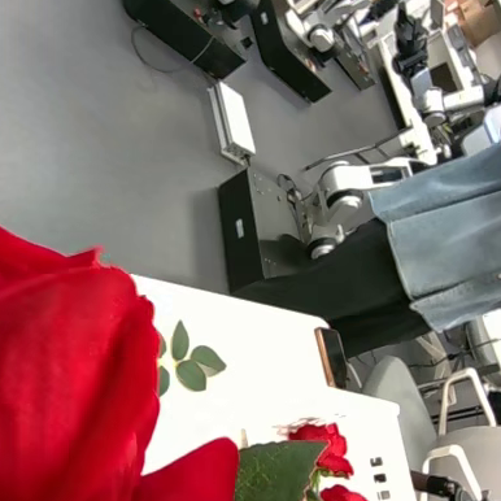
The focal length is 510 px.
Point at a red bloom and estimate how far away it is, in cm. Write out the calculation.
Pixel: (338, 466)
Endpoints: (306, 425), (353, 471)
Size in the image = √((353 - 306)² + (471 - 425)²) = 66 px
True size ≈ 9.2 cm
Distance from the camera = focal length × true size / size in the image = 510 × 9.2 / 66 = 71.1 cm
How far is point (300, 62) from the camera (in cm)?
357.5
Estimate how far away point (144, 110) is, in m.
2.17
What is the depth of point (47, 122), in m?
1.70
